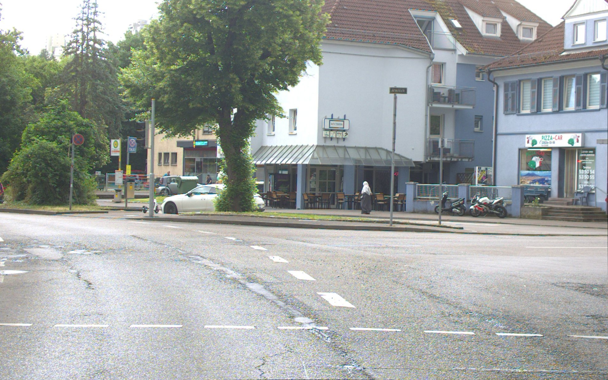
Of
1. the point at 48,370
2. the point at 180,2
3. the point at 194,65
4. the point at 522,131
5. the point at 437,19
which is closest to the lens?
the point at 48,370

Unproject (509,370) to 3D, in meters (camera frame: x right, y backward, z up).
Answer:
(1.65, -8.64, -1.46)

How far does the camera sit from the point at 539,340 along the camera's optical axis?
10369 millimetres

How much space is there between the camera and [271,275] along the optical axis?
16.1m

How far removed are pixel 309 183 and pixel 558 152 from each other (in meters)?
13.1

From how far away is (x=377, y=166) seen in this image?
65804 millimetres

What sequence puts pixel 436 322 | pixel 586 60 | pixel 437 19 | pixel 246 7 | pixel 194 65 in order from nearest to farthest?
pixel 436 322
pixel 246 7
pixel 194 65
pixel 586 60
pixel 437 19

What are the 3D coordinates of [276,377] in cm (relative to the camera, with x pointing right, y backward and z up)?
(-19, -803, -141)

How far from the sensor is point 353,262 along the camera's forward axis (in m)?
19.1

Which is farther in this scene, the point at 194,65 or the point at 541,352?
the point at 194,65

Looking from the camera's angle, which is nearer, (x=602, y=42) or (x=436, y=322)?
(x=436, y=322)

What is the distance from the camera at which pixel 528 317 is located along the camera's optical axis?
12.2m

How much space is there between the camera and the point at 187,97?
37.7 metres

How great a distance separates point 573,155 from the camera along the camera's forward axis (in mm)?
50523

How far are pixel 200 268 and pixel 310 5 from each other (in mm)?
18849

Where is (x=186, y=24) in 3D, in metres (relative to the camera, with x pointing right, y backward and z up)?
(-3.82, -35.91, 5.31)

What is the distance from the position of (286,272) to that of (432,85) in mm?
42786

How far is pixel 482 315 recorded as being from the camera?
12263mm

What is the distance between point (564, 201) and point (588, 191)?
3.84 ft

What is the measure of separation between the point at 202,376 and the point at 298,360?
3.40 feet

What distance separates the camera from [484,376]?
8.39 m

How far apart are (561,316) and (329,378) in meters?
5.07
